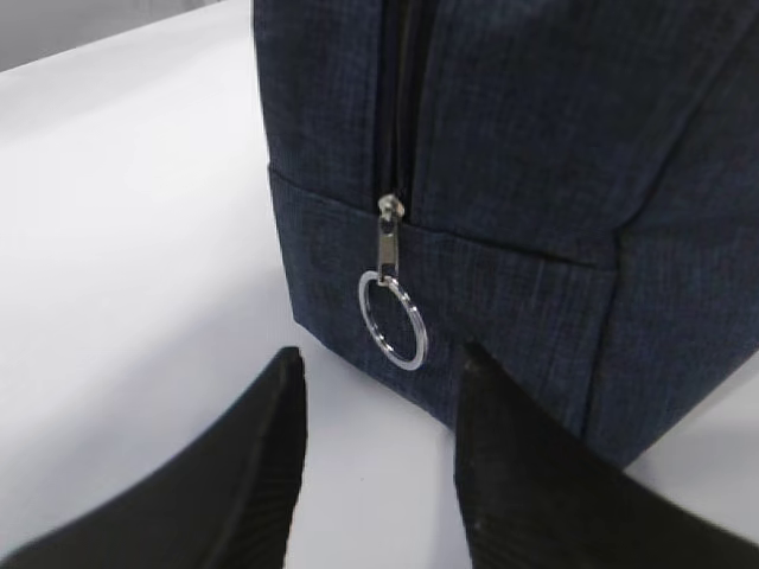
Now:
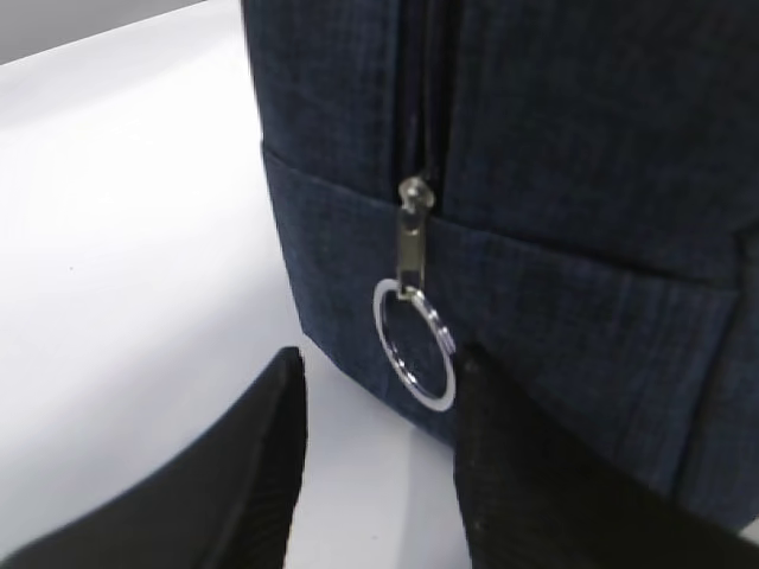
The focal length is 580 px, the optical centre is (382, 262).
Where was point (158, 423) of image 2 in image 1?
[174, 399]
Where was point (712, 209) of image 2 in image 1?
[589, 216]
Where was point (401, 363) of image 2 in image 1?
[381, 336]
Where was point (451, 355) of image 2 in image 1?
[419, 326]
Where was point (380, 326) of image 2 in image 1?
[363, 309]
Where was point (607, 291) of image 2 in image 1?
[528, 274]
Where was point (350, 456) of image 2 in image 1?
[339, 418]
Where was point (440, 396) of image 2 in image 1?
[411, 359]
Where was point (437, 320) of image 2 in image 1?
[408, 301]
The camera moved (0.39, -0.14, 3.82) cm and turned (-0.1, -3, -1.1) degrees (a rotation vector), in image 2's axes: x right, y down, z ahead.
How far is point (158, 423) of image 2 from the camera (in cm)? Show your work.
Match in image 1: (174, 399)
Lens distortion: small
With the camera's turn undone = (174, 399) rotated by (0.1, 3, 1.1) degrees = (205, 392)
Disparity in x = 205 - 158 = 47 px
Pixels from centre = 205 - 382 = -177 px
Depth = (focal length * move right - pixels from centre * move ahead) / disparity = (580 * 0.39 - (-177) * 3.82) / 47 = (226.2 - (-676.14)) / 47 = 902.34 / 47 = 19.2 cm
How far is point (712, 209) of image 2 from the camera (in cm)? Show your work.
Match in image 1: (589, 216)
Lens distortion: small
With the camera's turn undone = (589, 216) rotated by (0.1, 3, 1.1) degrees = (625, 218)
Disparity in x = 625 - 712 = -87 px
Pixels from centre = 625 - 382 = 243 px
Depth = (focal length * move right - pixels from centre * move ahead) / disparity = (580 * 0.39 - 243 * 3.82) / (-87) = (226.2 - 928.26) / (-87) = -702.06 / (-87) = 8.1 cm
